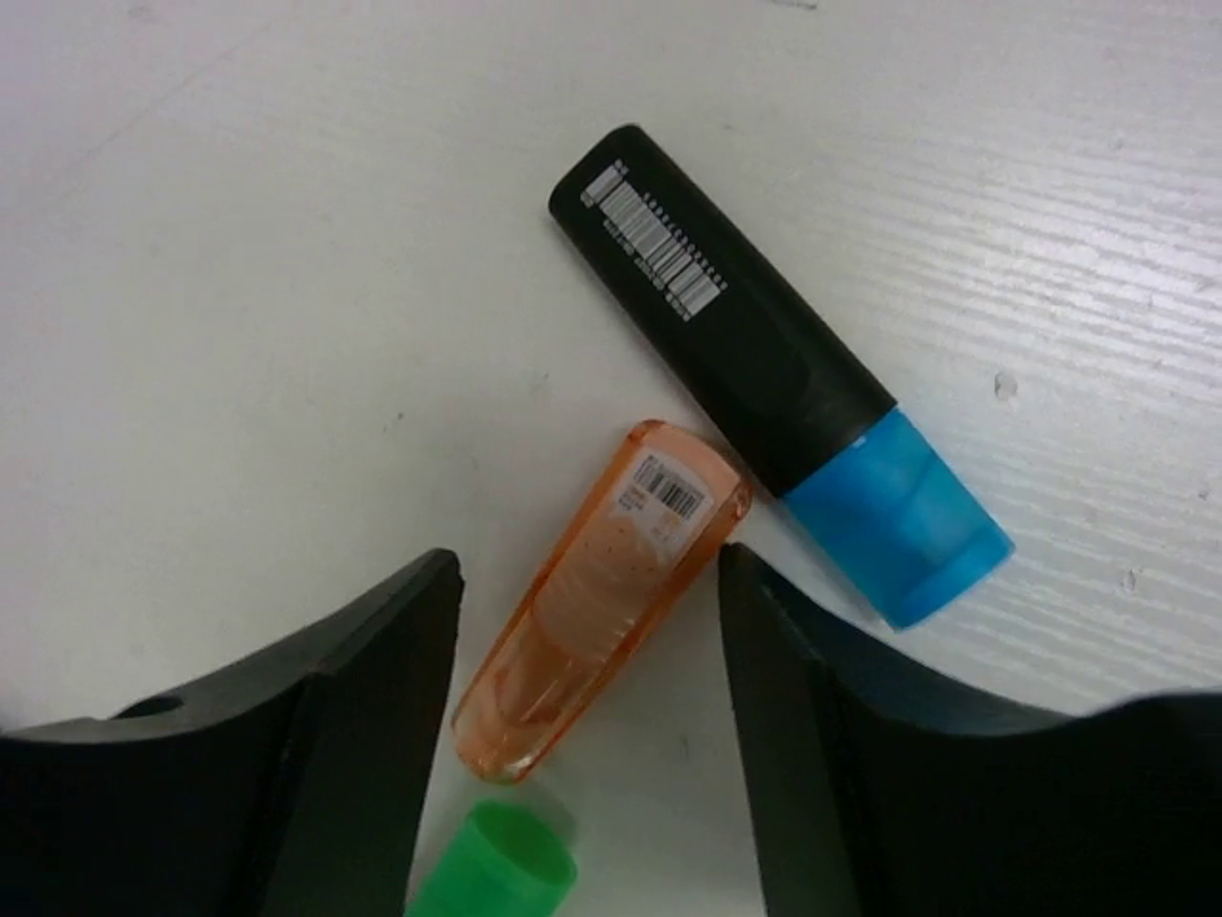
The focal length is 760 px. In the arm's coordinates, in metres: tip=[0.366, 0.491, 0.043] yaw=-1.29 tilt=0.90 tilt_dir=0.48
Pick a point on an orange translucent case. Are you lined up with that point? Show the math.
Orange translucent case: pixel (600, 608)
Going straight down, the gripper lands at: (588, 561)
Error right in the image ≈ 0.004 m
Error up in the image ≈ -0.008 m
Image right, in the arm's axes = (cos(yaw), sin(yaw)) = (cos(-1.29), sin(-1.29)) = (0.277, -0.961)
Image up, in the arm's axes = (-sin(yaw), cos(yaw)) = (0.961, 0.277)
Move = error right × image right + error up × image up = 0.004 × (0.277, -0.961) + (-0.008) × (0.961, 0.277) = (-0.007, -0.006) m
Target = tip + move = (0.366, 0.491) + (-0.007, -0.006) = (0.359, 0.485) m
Length of the move = √((-0.007)² + (-0.006)²) = 0.009 m
Lined up (within 0.02 m)? 0.009 < 0.02, so yes
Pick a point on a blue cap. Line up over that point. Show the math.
Blue cap: pixel (898, 516)
Going straight down, the gripper lands at: (588, 561)
Error right in the image ≈ 0.057 m
Error up in the image ≈ 0.010 m
Image right, in the arm's axes = (cos(yaw), sin(yaw)) = (cos(-1.29), sin(-1.29)) = (0.277, -0.961)
Image up, in the arm's axes = (-sin(yaw), cos(yaw)) = (0.961, 0.277)
Move = error right × image right + error up × image up = 0.057 × (0.277, -0.961) + 0.010 × (0.961, 0.277) = (0.025, -0.052) m
Target = tip + move = (0.366, 0.491) + (0.025, -0.052) = (0.391, 0.439) m
Length of the move = √(0.025² + (-0.052)²) = 0.058 m
Lined up already (within 0.02 m)? 0.058 ≥ 0.02, so no
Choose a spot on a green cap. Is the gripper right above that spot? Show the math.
Green cap: pixel (495, 860)
Going straight down, the gripper lands at: (588, 561)
Error right in the image ≈ -0.020 m
Error up in the image ≈ -0.062 m
Image right, in the arm's axes = (cos(yaw), sin(yaw)) = (cos(-1.29), sin(-1.29)) = (0.277, -0.961)
Image up, in the arm's axes = (-sin(yaw), cos(yaw)) = (0.961, 0.277)
Move = error right × image right + error up × image up = -0.020 × (0.277, -0.961) + (-0.062) × (0.961, 0.277) = (-0.065, 0.002) m
Target = tip + move = (0.366, 0.491) + (-0.065, 0.002) = (0.301, 0.493) m
Length of the move = √((-0.065)² + 0.002²) = 0.065 m
Lined up (within 0.02 m)? 0.065 ≥ 0.02, so no
